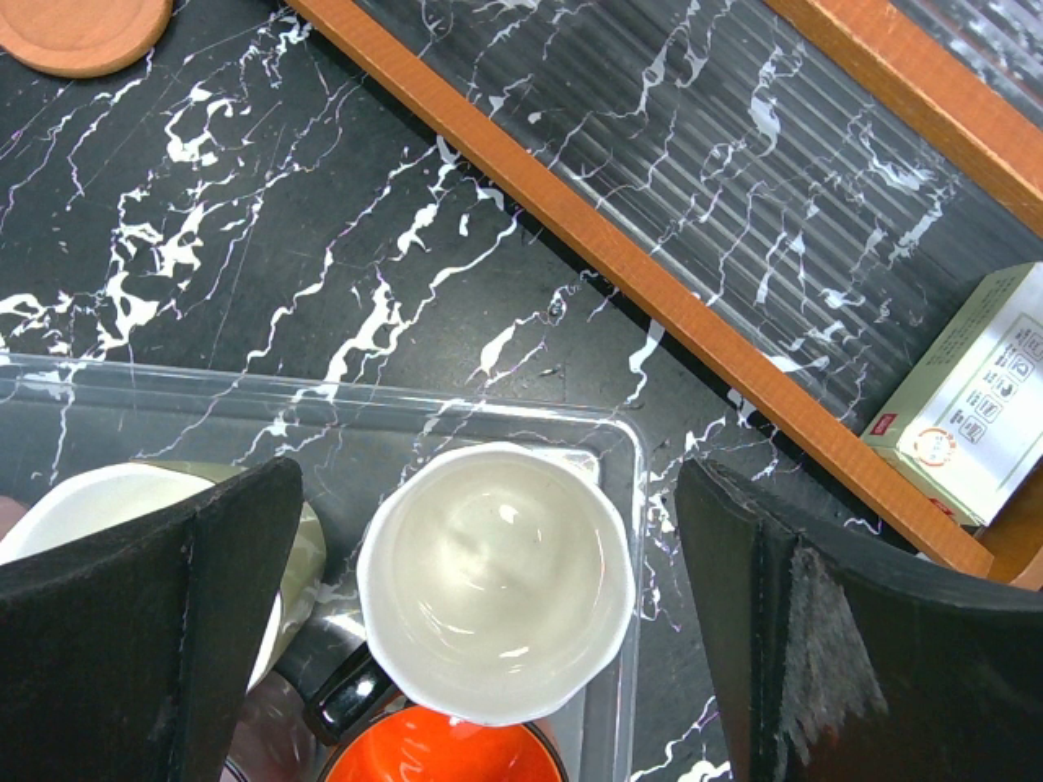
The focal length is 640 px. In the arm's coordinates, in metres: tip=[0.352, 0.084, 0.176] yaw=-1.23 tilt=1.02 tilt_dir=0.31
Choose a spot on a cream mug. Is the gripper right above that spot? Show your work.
Cream mug: pixel (95, 500)
Where the gripper would land: (484, 474)
Offset right in the image ≈ -0.114 m
Offset up in the image ≈ -0.008 m
Image right, in the arm's axes = (cos(yaw), sin(yaw)) = (cos(-1.23), sin(-1.23)) = (0.334, -0.942)
Image up, in the arm's axes = (-sin(yaw), cos(yaw)) = (0.942, 0.334)
Move = offset right × image right + offset up × image up = -0.114 × (0.334, -0.942) + (-0.008) × (0.942, 0.334) = (-0.046, 0.105) m
New position = tip + move = (0.352, 0.084) + (-0.046, 0.105) = (0.306, 0.189) m
Distance to move = √((-0.046)² + 0.105²) = 0.115 m
Lined up (within 0.02 m)? 0.115 ≥ 0.02, so no
